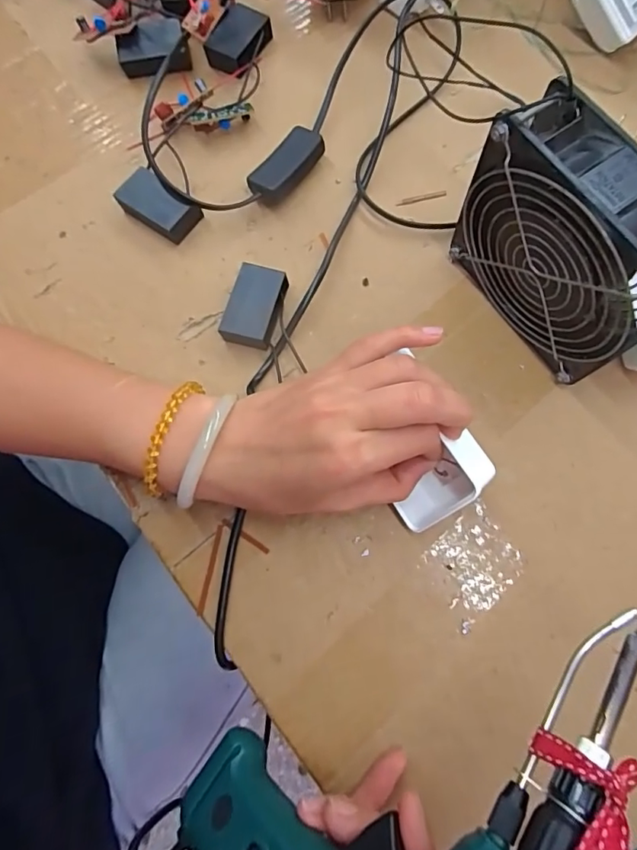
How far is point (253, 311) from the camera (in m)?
0.30
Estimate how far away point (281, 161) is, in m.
0.33
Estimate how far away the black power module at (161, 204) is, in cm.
32.8
